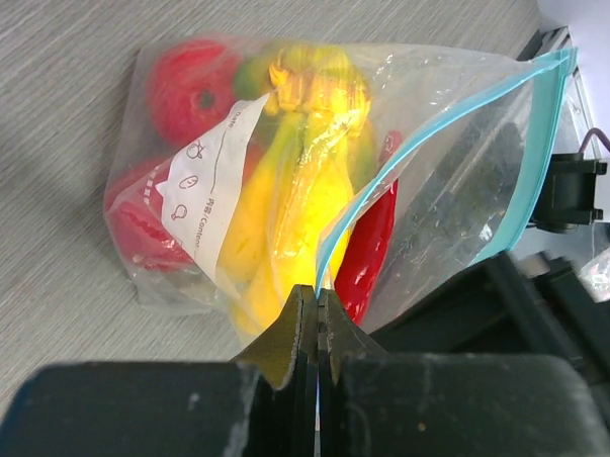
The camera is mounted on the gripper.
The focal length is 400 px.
[request] How far do the arm's fingertips sit from the red pepper @ (369, 242)? Answer in cm. Just the number.
[reply] 11.1
